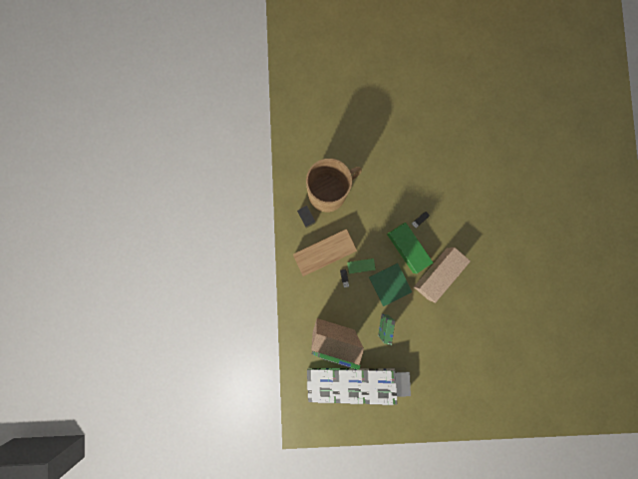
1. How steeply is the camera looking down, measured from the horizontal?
87°
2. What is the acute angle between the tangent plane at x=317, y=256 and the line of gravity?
90°
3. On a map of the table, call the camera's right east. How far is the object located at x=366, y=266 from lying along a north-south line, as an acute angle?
81°
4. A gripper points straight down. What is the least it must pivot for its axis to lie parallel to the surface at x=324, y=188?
90°
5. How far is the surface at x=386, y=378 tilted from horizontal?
10°
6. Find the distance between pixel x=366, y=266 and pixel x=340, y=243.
0.09 m
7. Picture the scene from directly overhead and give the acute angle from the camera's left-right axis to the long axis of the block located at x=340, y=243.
25°
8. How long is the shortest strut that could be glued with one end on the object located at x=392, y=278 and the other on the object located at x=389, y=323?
0.02 m
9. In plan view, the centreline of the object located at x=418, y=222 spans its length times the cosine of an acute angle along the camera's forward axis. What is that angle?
49°
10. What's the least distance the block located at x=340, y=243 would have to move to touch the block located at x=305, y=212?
0.04 m
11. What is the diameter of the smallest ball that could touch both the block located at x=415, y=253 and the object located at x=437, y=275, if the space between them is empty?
0.01 m
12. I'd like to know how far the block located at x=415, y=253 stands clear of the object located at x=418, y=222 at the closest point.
0.02 m
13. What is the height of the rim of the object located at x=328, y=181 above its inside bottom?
0.12 m
